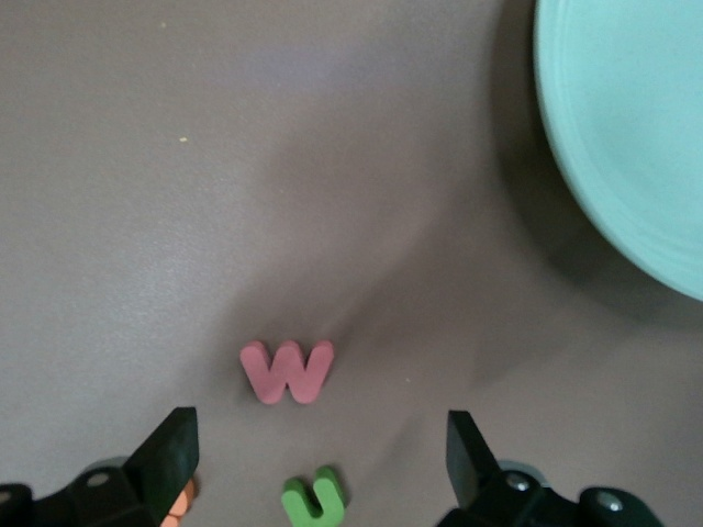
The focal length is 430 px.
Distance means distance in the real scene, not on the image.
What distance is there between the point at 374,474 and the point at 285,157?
0.14 meters

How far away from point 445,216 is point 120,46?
0.14 meters

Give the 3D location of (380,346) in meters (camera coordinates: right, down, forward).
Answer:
(0.011, 0.034, 0.176)

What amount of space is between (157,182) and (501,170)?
0.438 ft

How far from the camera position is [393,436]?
183 millimetres

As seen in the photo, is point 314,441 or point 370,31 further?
point 314,441

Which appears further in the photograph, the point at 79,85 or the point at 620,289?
the point at 620,289

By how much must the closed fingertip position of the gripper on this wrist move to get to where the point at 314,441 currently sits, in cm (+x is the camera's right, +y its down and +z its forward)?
(-0.6, 1.6, 1.8)

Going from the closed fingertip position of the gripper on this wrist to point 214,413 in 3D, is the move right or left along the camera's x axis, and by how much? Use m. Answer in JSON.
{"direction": "left", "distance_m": 0.048}

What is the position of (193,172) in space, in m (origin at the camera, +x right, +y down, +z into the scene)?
(-0.061, -0.035, 0.162)

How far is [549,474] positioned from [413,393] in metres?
0.07

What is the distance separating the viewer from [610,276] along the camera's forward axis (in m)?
0.17

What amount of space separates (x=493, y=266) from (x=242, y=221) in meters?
0.10

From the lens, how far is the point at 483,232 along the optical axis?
170 millimetres

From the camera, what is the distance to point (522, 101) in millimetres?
163

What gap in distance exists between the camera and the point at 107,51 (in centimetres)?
15.4

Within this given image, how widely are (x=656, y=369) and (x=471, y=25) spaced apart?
0.16 meters

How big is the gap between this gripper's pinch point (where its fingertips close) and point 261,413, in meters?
0.03

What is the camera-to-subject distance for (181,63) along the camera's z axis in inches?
6.15

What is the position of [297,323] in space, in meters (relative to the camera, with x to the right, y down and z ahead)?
(-0.023, 0.024, 0.173)

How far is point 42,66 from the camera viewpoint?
15.4cm

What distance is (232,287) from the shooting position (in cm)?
17.0

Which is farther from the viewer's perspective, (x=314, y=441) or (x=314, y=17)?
(x=314, y=441)

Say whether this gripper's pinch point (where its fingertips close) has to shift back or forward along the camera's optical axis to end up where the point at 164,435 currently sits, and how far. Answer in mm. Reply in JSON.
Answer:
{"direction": "back", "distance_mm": 36}

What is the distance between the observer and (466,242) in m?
0.17
